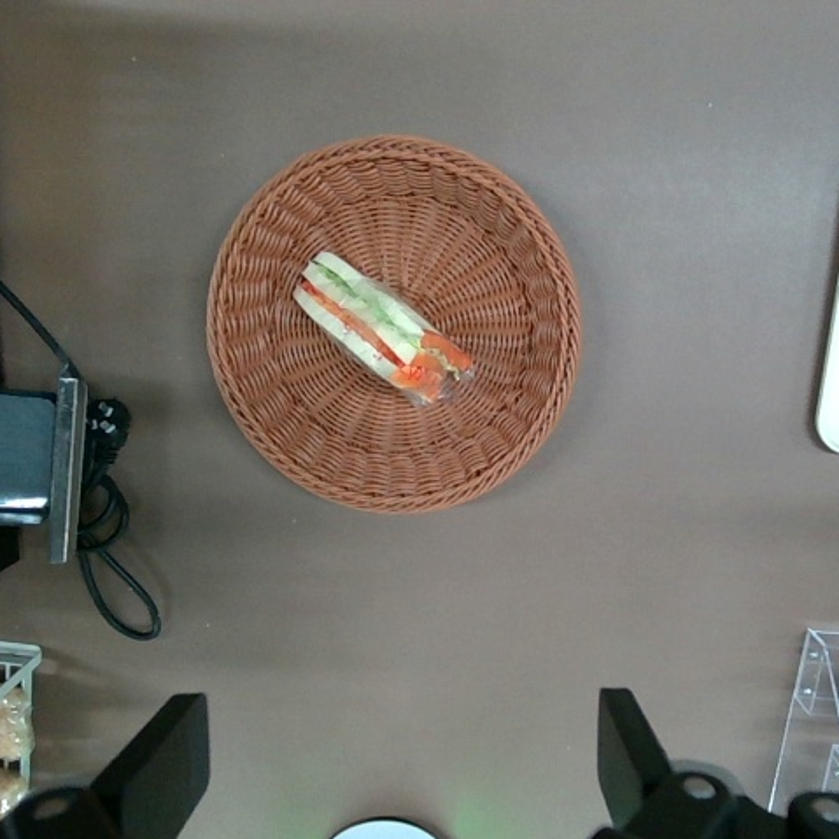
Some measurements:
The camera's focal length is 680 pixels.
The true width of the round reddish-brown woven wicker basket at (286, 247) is 291mm.
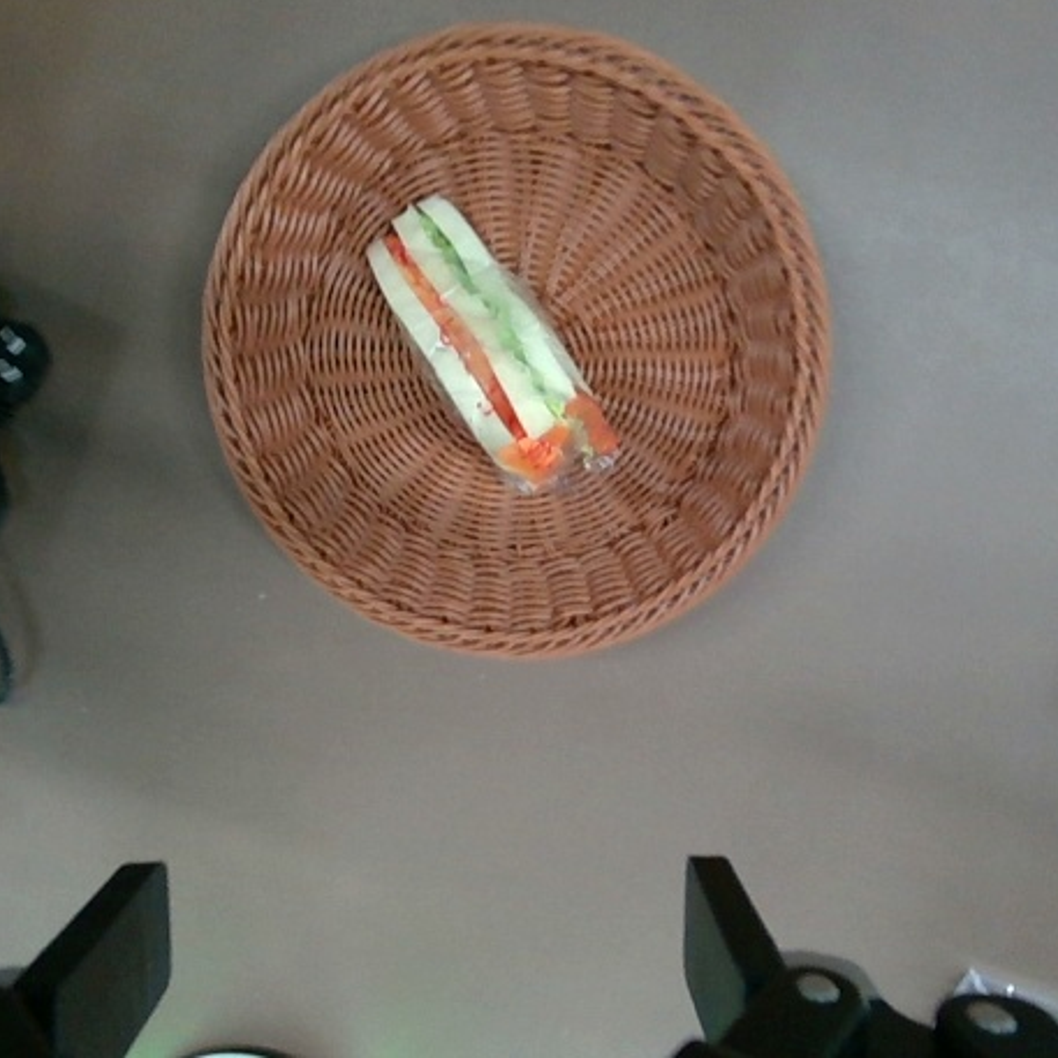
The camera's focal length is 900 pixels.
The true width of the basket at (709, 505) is 292mm.
